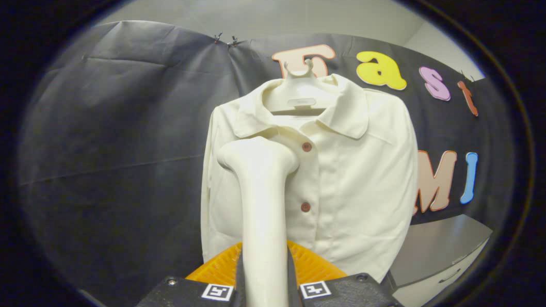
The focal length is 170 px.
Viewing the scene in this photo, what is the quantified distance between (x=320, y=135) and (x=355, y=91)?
124 millimetres

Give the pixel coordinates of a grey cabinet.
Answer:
[439, 258]

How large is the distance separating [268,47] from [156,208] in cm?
91.3

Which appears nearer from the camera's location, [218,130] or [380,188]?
[380,188]

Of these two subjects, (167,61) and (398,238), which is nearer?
(398,238)

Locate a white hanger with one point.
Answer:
(300, 92)

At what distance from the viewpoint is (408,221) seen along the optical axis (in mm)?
190

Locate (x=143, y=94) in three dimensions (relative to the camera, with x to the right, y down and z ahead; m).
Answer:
(-0.382, -0.220, 0.366)

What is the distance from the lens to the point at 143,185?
342 millimetres

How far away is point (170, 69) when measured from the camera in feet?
1.45

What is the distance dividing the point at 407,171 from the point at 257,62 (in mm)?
784

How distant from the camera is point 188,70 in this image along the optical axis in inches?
19.85

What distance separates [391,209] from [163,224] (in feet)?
1.71

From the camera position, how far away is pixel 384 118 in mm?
235

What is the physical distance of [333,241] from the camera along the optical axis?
209 mm

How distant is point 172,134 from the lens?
43.6 cm

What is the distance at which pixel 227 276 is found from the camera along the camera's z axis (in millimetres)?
69

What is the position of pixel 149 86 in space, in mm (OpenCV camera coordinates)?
(-375, -258, 383)
